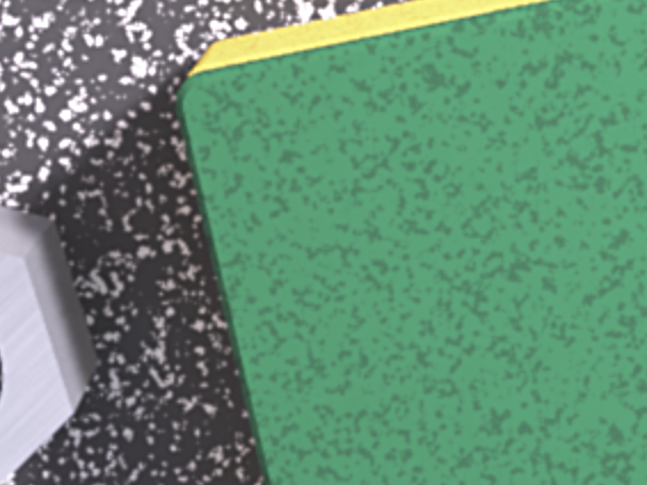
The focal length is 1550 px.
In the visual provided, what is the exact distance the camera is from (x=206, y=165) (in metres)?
0.19

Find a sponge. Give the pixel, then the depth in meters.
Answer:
[538,335], 0.193 meters

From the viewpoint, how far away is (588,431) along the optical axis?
0.20m

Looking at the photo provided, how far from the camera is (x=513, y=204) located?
0.19 metres

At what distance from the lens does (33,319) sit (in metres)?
0.21

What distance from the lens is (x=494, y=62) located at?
184 millimetres

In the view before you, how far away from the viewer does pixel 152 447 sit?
0.23 m

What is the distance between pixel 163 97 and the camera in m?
0.22
